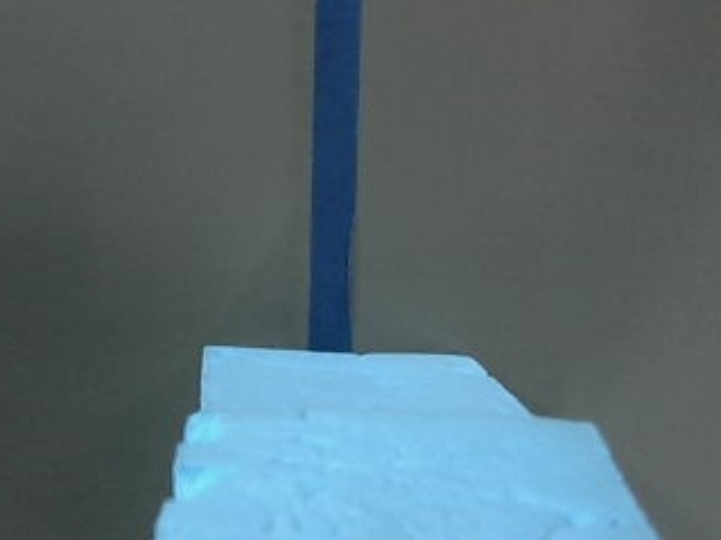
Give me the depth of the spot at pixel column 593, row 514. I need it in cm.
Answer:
13.3
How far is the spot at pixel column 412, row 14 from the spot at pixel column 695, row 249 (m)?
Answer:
0.083
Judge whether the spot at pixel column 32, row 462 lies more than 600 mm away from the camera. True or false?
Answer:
false
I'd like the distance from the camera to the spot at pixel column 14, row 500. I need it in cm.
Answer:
23.3
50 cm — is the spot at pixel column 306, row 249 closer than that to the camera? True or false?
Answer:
true
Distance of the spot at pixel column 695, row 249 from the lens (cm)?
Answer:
24.2
